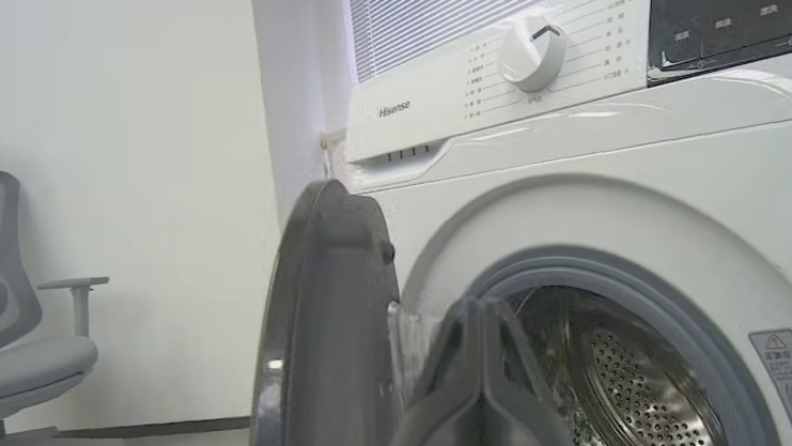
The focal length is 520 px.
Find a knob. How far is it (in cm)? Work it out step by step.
Location: (534, 40)
Edge pixels: (513, 83), (550, 23)
Size in the image = sqrt((550 - 513)^2 + (83 - 23)^2) = 70 px
True size: about 5.3 cm
Depth = focal length * true size / size in the image = 520 * 5.3 / 70 = 39.4 cm
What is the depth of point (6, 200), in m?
1.336
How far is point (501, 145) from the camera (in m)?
0.431
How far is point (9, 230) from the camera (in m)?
1.335
